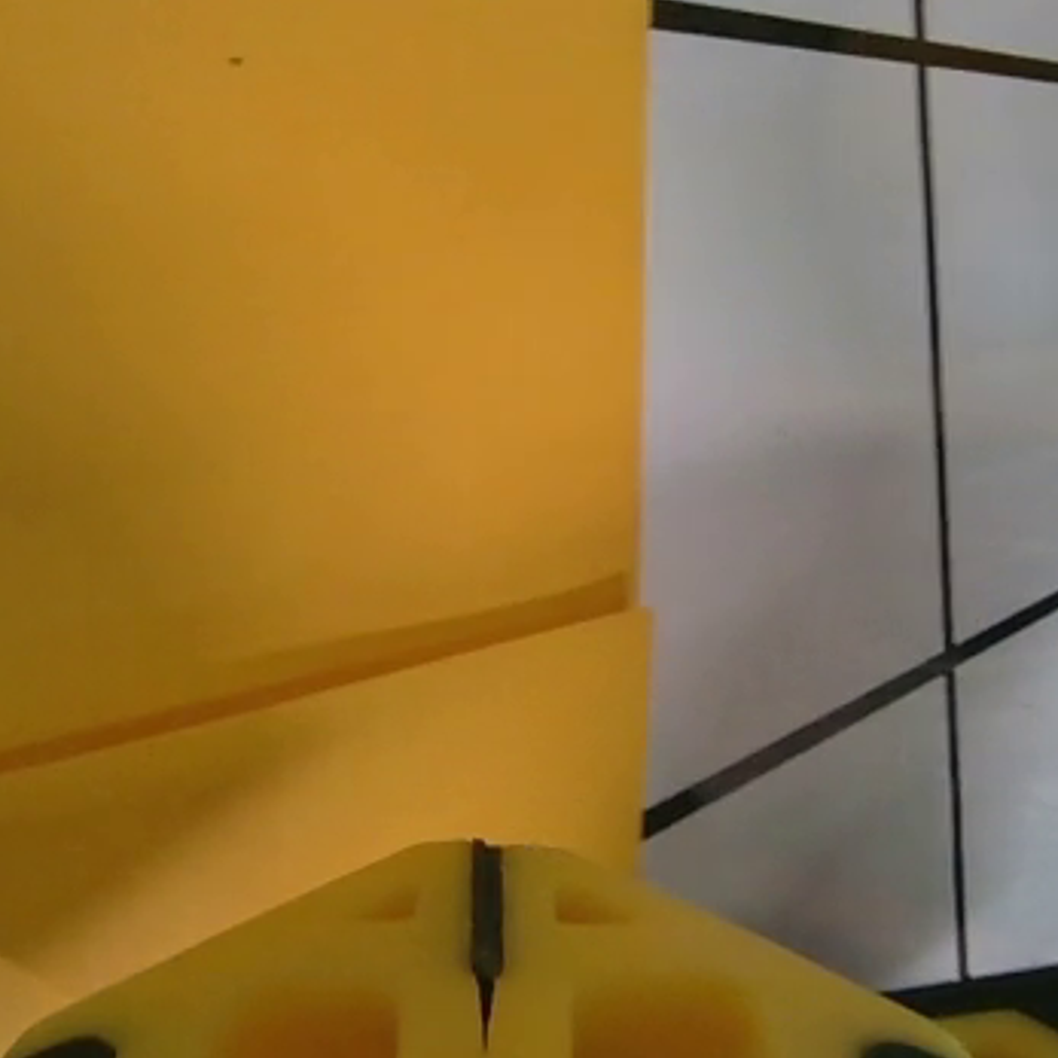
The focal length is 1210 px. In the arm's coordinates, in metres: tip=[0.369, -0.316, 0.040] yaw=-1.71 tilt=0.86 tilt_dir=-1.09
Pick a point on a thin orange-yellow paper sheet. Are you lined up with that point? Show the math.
Thin orange-yellow paper sheet: at (181, 80)
Going straight down, the gripper lands at: (275, 825)
Gap right in the picture ≈ -0.011 m
Gap up in the picture ≈ 0.068 m
Picture right, in the arm's axes = (cos(yaw), sin(yaw)) = (cos(-1.71), sin(-1.71)) = (-0.139, -0.990)
Picture up, in the arm's axes = (-sin(yaw), cos(yaw)) = (0.990, -0.139)
Move = gap right · picture right + gap up · picture up = -0.011 · (-0.139, -0.990) + 0.068 · (0.990, -0.139) = (0.069, 0.001) m
Target = tip + move = (0.369, -0.316) + (0.069, 0.001) = (0.438, -0.315) m
Distance to move = √(0.069² + 0.001²) = 0.069 m
Lined up (within 0.02 m)? 0.069 ≥ 0.02, so no
